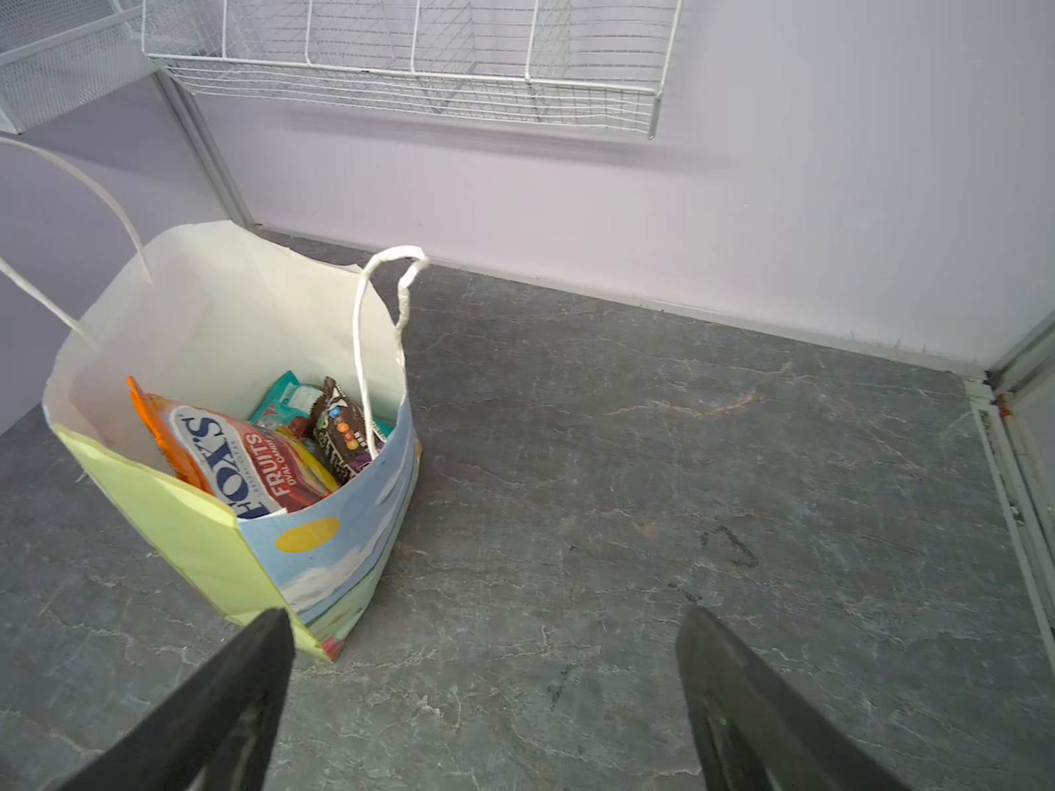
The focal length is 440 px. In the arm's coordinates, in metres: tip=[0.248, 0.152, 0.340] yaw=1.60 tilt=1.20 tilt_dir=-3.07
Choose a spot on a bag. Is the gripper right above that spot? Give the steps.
Bag: at (219, 311)
Where the gripper would land: (518, 766)
Error right in the image ≈ -0.207 m
Error up in the image ≈ 0.232 m
Image right, in the arm's axes = (cos(yaw), sin(yaw)) = (cos(1.60), sin(1.60)) = (-0.029, 1.000)
Image up, in the arm's axes = (-sin(yaw), cos(yaw)) = (-1.000, -0.029)
Move = error right × image right + error up × image up = -0.207 × (-0.029, 1.000) + 0.232 × (-1.000, -0.029) = (-0.226, -0.214) m
Target = tip + move = (0.248, 0.152) + (-0.226, -0.214) = (0.022, -0.062) m
Length of the move = √((-0.226)² + (-0.214)²) = 0.311 m
Lined up (within 0.02 m)? 0.311 ≥ 0.02, so no
